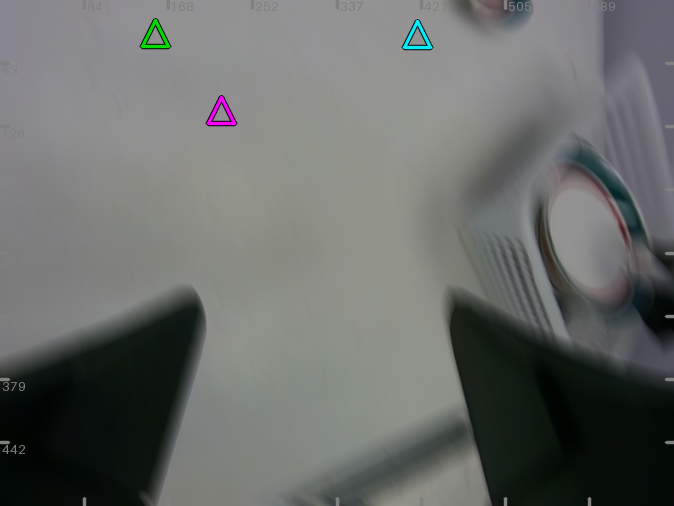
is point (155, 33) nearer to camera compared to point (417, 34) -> yes
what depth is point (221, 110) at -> 11.2 inches
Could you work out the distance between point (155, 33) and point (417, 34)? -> 9.8 inches
